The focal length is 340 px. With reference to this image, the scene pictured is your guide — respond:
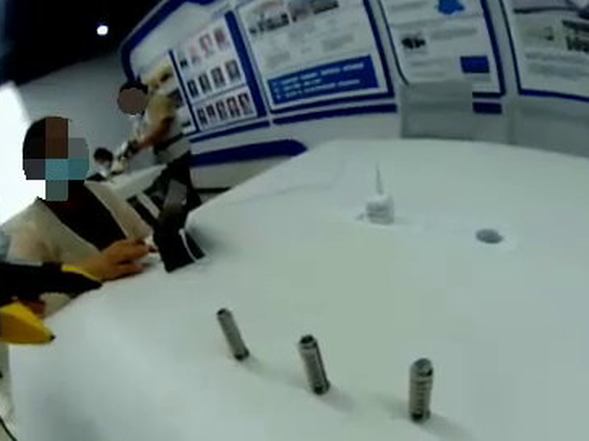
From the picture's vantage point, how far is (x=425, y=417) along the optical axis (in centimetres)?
20.6

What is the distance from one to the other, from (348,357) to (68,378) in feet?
1.185

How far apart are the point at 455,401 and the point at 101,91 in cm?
484.4

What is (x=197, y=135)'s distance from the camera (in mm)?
3687

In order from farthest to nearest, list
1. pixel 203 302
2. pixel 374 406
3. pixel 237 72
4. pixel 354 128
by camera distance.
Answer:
pixel 237 72
pixel 354 128
pixel 203 302
pixel 374 406

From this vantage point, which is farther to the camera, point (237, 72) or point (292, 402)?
point (237, 72)

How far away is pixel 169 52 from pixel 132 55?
2.986 ft

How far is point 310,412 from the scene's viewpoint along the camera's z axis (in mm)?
237

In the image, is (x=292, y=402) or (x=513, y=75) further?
(x=513, y=75)

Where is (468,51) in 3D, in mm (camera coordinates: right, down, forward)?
(1005, -1054, 1645)

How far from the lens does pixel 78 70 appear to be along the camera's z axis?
11.575 feet

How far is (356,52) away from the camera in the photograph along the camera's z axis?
7.007 ft

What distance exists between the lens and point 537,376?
0.205 meters

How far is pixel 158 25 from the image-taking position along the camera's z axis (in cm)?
316.9

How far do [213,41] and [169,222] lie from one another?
9.494ft

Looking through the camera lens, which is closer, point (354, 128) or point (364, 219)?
point (364, 219)

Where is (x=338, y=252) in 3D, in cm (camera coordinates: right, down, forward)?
(6.1, 4.3, 46.9)

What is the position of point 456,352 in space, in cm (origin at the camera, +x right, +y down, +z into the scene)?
(14.4, 10.7, 25.6)

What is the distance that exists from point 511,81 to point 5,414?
3.525 metres

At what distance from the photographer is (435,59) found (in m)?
1.808

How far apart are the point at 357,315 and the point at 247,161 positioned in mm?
3189

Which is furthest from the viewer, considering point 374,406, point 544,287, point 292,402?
point 544,287

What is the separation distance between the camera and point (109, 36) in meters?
3.751
